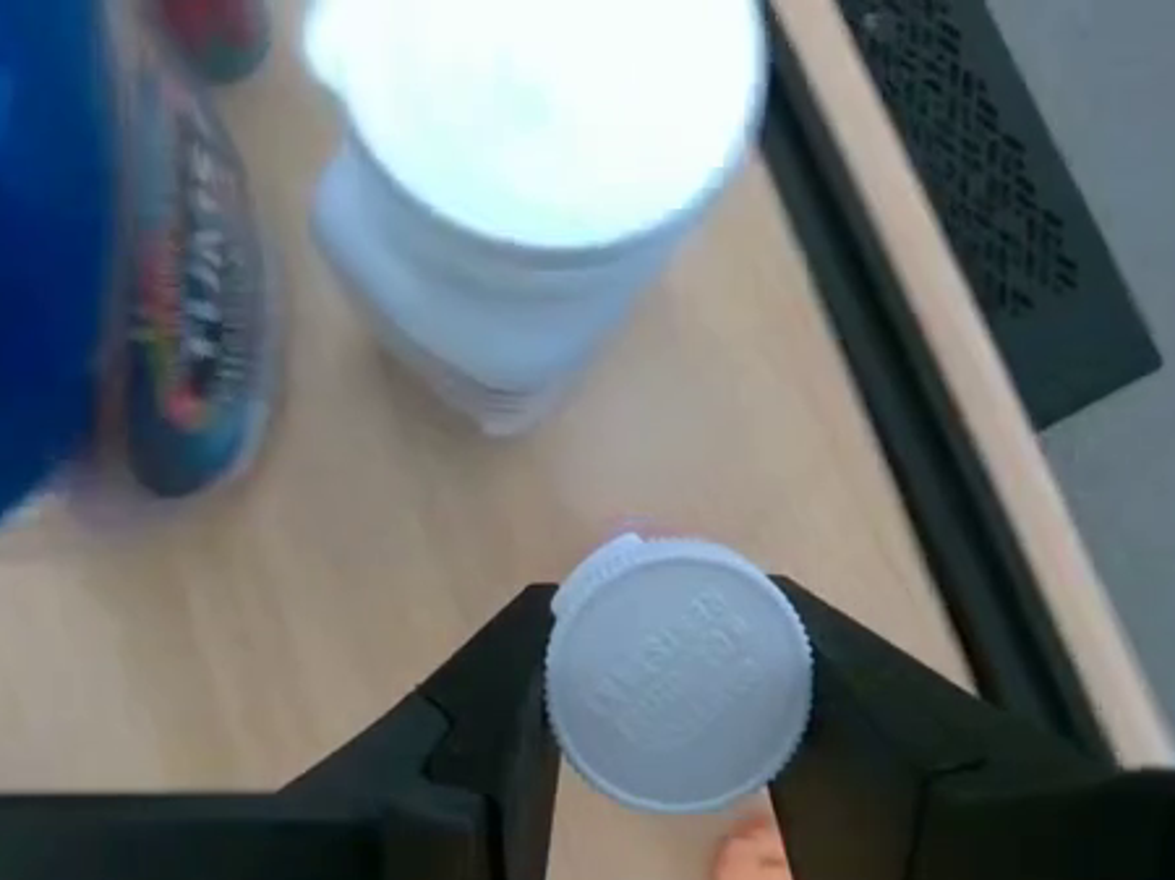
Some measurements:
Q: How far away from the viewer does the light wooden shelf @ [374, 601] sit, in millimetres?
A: about 153 mm
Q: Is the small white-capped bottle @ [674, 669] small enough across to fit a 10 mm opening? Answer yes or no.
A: no
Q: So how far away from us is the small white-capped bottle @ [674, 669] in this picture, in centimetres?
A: about 8 cm
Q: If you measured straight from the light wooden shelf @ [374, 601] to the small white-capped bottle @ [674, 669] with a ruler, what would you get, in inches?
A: about 3 in
